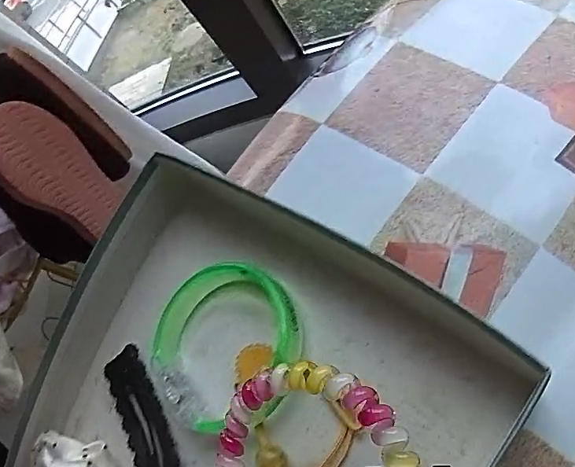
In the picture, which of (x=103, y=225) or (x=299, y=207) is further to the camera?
(x=103, y=225)

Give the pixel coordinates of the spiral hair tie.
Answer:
(306, 455)

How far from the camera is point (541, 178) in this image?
0.194 m

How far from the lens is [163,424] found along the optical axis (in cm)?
21.5

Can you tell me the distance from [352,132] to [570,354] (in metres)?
0.148

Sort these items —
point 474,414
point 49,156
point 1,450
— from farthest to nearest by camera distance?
point 1,450, point 49,156, point 474,414

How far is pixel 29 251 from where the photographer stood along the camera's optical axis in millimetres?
528

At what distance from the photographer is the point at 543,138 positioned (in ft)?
0.658

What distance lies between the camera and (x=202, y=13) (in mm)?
650

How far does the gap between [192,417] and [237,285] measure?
6.5cm

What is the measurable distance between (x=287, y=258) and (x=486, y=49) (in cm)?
15.2

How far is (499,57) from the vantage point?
0.746ft

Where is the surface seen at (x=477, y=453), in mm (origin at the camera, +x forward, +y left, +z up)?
(158, -71, -82)

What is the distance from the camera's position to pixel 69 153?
1.525 feet

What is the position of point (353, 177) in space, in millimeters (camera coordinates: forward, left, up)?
(230, -31, 27)

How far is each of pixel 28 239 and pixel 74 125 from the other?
13.9 centimetres

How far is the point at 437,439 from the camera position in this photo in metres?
0.166

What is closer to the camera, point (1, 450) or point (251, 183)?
point (251, 183)
